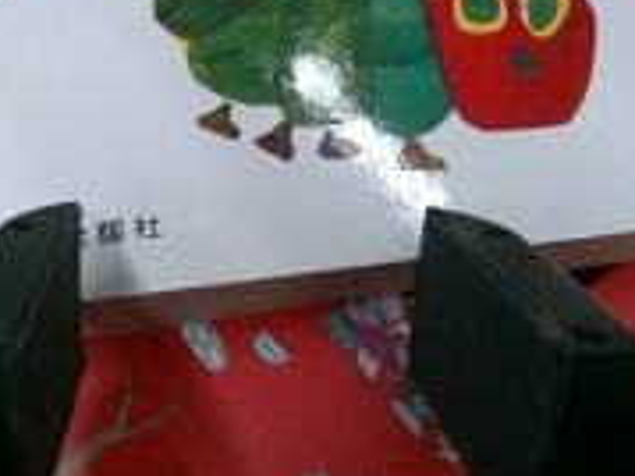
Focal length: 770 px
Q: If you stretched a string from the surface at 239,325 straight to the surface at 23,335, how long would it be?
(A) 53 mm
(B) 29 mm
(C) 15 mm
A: A
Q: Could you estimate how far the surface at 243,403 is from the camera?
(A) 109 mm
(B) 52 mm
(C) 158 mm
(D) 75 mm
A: A
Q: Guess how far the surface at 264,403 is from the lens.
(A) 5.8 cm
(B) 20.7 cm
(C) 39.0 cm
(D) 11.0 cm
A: D
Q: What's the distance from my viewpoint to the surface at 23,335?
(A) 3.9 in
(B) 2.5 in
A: B
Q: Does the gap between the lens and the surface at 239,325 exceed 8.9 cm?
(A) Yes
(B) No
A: A
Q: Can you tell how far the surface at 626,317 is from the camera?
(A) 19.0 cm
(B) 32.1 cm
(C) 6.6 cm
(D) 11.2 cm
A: D
